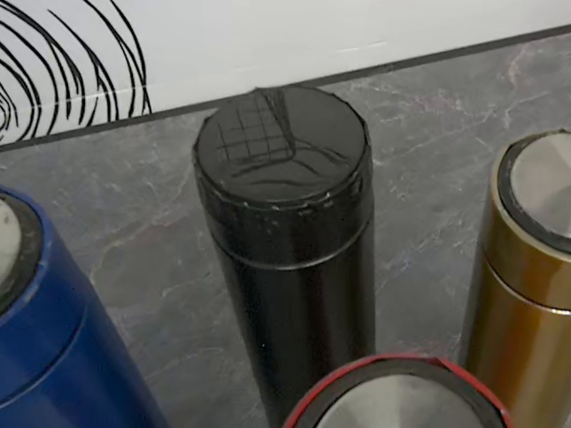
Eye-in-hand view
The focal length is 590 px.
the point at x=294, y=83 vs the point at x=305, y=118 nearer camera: The point at x=305, y=118.
